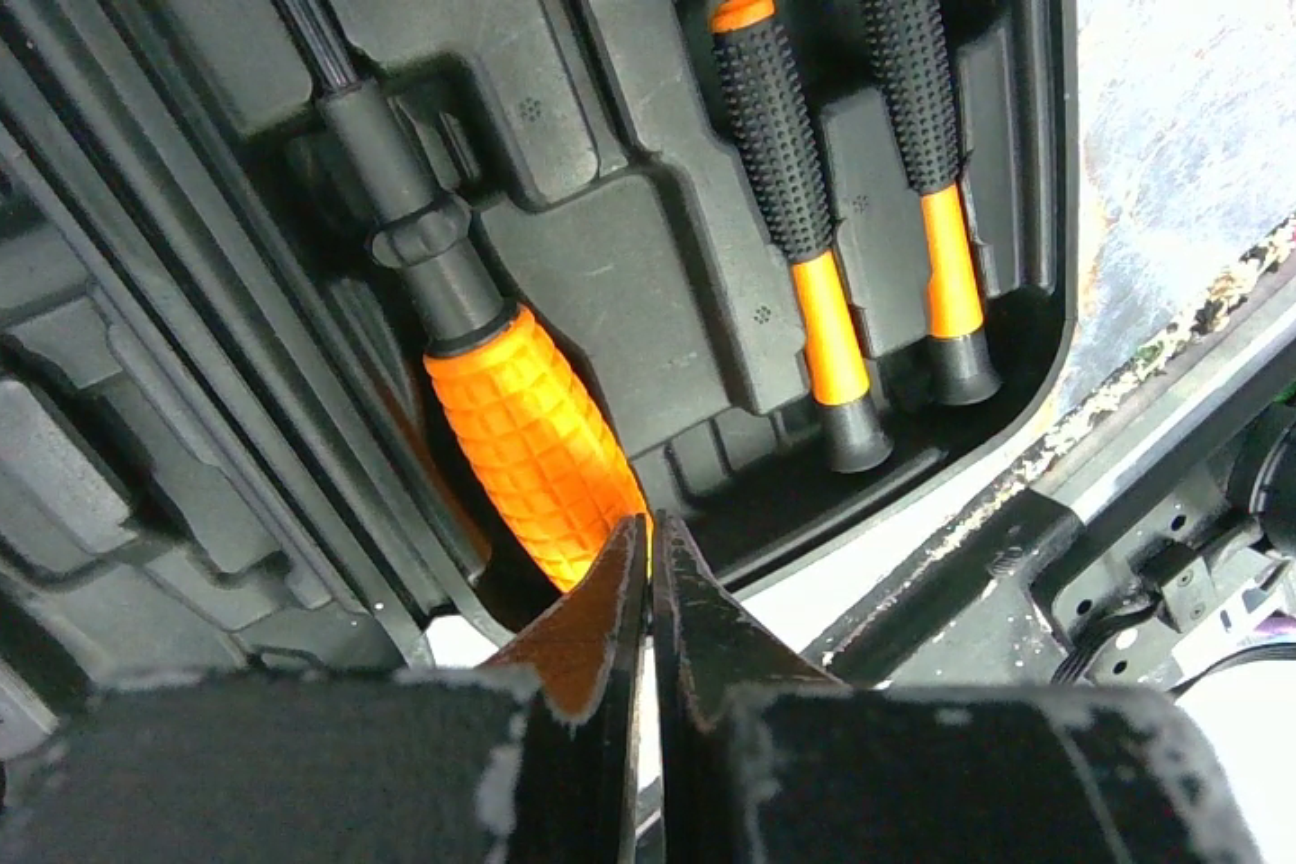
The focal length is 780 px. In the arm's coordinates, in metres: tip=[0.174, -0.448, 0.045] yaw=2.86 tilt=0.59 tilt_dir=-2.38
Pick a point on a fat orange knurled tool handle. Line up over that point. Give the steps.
Fat orange knurled tool handle: pixel (533, 441)
Going straight down, the gripper lands at: (619, 490)
Gap right in the picture: about -0.021 m
Gap up in the picture: about 0.022 m
Picture right, in the arm's axes = (cos(yaw), sin(yaw)) = (cos(2.86), sin(2.86)) = (-0.961, 0.278)
Picture up, in the arm's axes = (-sin(yaw), cos(yaw)) = (-0.278, -0.961)
Move = gap right * picture right + gap up * picture up = -0.021 * (-0.961, 0.278) + 0.022 * (-0.278, -0.961) = (0.014, -0.027) m
New position = tip + move = (0.174, -0.448) + (0.014, -0.027) = (0.188, -0.475) m
Length of the move = sqrt(0.014^2 + (-0.027)^2) = 0.030 m
Lined up before the move (within 0.02 m)? 0.030 >= 0.02, so no
